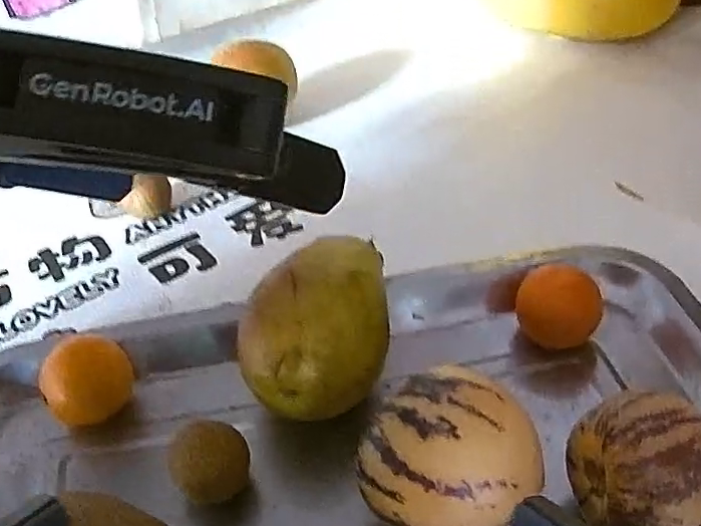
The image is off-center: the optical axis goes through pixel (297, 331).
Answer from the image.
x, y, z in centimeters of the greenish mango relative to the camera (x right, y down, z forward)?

(0.7, 0.4, 24.1)

